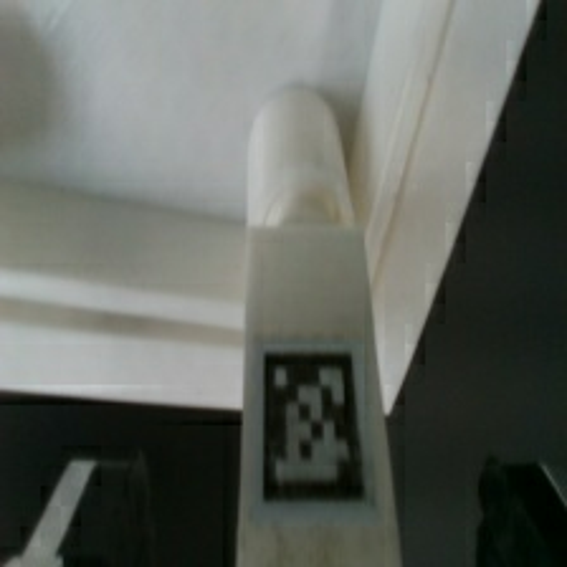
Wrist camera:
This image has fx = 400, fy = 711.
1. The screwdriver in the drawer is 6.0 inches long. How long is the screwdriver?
6.0 inches
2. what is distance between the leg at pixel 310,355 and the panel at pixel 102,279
7.4 cm.
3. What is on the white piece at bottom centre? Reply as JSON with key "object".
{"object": "black and white square-patterned marker"}
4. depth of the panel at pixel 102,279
12.6 cm.
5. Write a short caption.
A white part with a printed marker sits at the corner of a white panel on a dark surface.
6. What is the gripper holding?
Nothing
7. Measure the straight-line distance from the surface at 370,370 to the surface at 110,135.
9.7 cm.
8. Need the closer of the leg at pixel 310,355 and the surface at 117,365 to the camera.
The leg at pixel 310,355.
